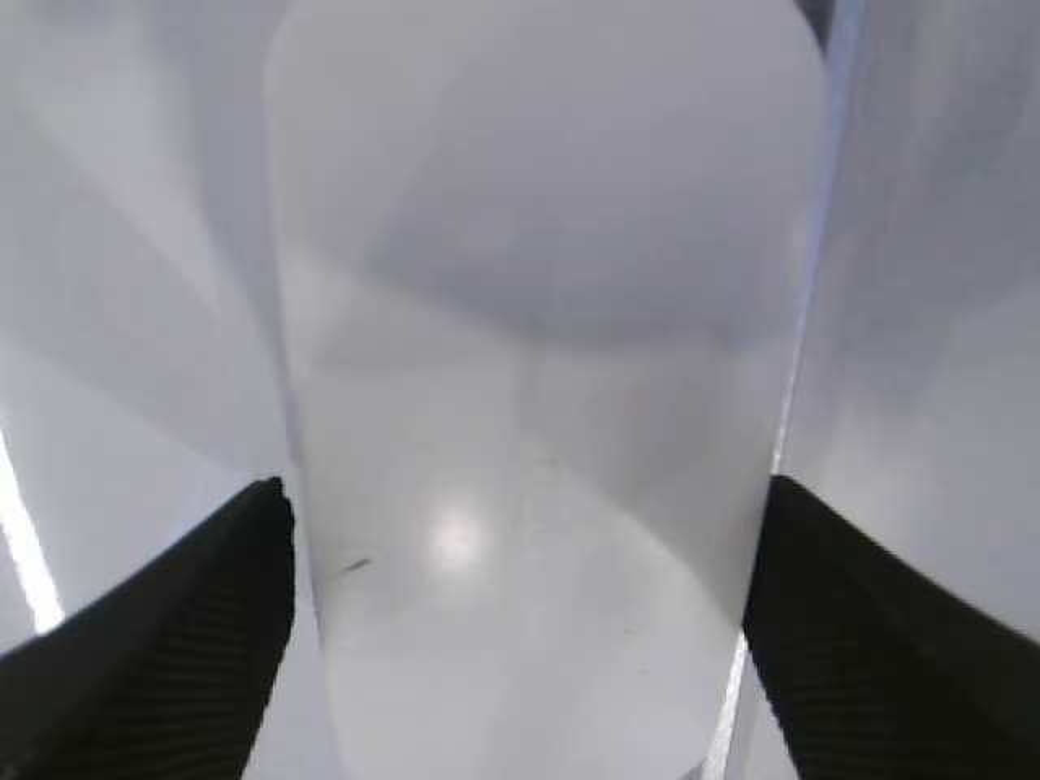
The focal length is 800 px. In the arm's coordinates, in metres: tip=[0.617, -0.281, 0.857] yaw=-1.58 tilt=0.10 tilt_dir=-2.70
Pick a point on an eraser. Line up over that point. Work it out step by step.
Eraser: at (537, 408)
Spot straight below the gripper: (516, 527)
Gap right in the picture ≈ 0.002 m
Gap up in the picture ≈ 0.026 m
Picture right, in the arm's axes = (cos(yaw), sin(yaw)) = (cos(-1.58), sin(-1.58)) = (-0.009, -1.000)
Picture up, in the arm's axes = (-sin(yaw), cos(yaw)) = (1.000, -0.009)
Move = gap right · picture right + gap up · picture up = 0.002 · (-0.009, -1.000) + 0.026 · (1.000, -0.009) = (0.026, -0.002) m
Target = tip + move = (0.617, -0.281) + (0.026, -0.002) = (0.643, -0.283) m
Distance to move = √(0.026² + (-0.002)²) = 0.026 m
Lined up already (within 0.02 m)? 0.026 ≥ 0.02, so no
